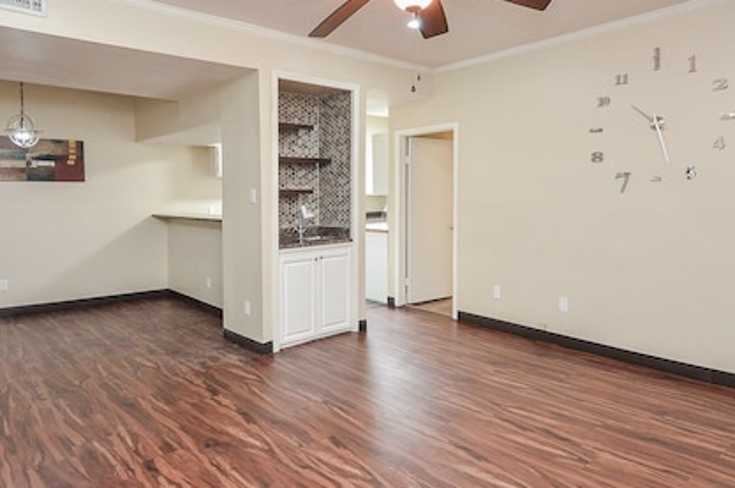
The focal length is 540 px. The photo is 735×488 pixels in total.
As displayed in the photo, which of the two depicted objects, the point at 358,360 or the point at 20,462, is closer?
the point at 20,462

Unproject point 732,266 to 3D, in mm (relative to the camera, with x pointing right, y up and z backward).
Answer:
(2515, -157, -3743)

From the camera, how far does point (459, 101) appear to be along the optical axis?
5.52m

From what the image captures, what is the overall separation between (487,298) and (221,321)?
278 centimetres

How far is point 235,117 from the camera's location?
4709 mm

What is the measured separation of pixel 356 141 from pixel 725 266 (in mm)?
3076

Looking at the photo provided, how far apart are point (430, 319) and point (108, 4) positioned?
13.2 ft

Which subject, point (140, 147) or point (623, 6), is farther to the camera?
point (140, 147)

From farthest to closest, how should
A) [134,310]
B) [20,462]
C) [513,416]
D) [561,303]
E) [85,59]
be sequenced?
[134,310], [561,303], [85,59], [513,416], [20,462]

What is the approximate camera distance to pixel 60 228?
615cm

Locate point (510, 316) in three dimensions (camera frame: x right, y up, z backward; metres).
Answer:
(1.36, -0.69, -5.18)

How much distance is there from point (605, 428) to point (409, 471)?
4.08ft

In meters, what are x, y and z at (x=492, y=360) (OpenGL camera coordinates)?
(1.01, -0.94, -4.37)

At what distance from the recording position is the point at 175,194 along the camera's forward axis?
23.2ft

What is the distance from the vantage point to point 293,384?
150 inches

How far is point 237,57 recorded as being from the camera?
4219 millimetres

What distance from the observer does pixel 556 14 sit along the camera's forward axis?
4.03m

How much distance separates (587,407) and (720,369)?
1.18 meters

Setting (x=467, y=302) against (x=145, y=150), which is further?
(x=145, y=150)

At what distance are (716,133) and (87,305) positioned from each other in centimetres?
648

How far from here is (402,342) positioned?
4864mm

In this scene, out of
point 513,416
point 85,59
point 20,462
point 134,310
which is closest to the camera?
point 20,462

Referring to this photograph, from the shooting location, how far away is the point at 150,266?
271 inches
